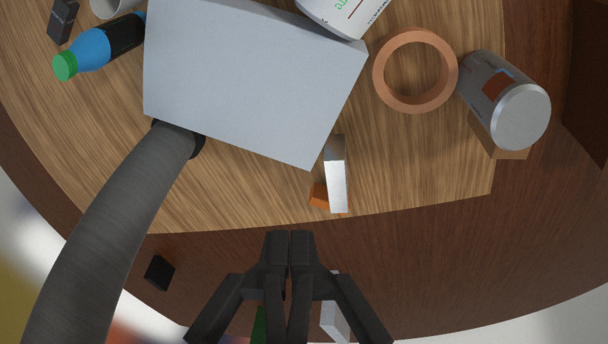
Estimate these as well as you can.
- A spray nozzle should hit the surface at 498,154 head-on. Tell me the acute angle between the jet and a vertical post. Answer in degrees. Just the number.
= 0
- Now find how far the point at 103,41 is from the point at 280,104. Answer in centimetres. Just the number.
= 20.7
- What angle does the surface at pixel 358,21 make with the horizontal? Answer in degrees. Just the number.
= 36
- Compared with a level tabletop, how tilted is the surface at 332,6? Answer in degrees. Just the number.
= 6
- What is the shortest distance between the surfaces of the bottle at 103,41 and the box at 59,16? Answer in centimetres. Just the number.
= 10.3
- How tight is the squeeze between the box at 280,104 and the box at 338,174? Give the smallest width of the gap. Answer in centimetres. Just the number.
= 0.8
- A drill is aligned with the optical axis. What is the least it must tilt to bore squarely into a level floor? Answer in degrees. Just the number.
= 42
